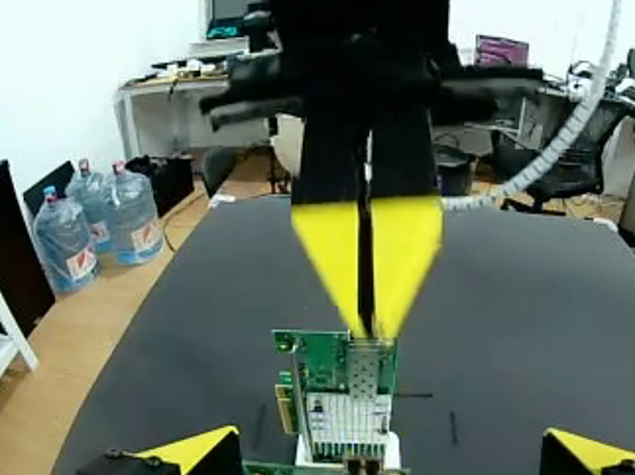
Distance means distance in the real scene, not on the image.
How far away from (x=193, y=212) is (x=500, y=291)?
2.23m

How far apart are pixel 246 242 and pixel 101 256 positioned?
1.75 m

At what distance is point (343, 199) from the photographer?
0.12 metres

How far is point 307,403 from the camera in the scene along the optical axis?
221 mm

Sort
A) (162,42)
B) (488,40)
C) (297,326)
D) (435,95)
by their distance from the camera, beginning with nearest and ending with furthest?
1. (435,95)
2. (297,326)
3. (488,40)
4. (162,42)

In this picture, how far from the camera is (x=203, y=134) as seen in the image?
331.0 centimetres

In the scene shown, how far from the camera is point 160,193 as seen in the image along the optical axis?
7.751 feet

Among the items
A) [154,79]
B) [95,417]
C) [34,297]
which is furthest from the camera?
[154,79]

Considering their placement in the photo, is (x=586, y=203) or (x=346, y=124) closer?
(x=346, y=124)

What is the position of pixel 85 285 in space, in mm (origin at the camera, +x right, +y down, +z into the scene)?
(-1141, 197, 1782)

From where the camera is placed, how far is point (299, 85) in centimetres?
15.6

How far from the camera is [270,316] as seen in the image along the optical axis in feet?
1.43

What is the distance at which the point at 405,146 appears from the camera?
0.13 metres

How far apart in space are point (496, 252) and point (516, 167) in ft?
4.58

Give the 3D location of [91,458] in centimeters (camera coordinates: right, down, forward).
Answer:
(-20.7, 18.0, 28.4)

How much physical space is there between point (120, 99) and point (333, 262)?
115.29 inches

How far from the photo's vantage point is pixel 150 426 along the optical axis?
31.6cm

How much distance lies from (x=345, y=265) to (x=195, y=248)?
1.572 ft

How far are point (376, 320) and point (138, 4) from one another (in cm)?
312.5

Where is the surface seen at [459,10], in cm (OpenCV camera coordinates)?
(88.3, -158.3, 240.5)

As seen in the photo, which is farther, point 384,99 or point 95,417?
point 95,417

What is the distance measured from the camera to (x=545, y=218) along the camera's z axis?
0.62 m

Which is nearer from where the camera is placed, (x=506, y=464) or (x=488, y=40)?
(x=506, y=464)
